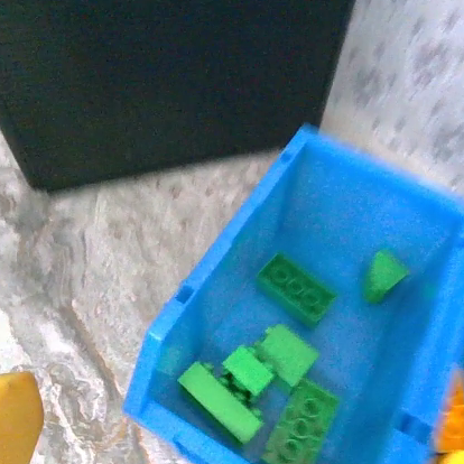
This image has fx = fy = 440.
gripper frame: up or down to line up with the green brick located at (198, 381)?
down

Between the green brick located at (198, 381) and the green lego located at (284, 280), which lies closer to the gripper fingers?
the green brick

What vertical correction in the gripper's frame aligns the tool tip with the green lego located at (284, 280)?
down 13.0 cm

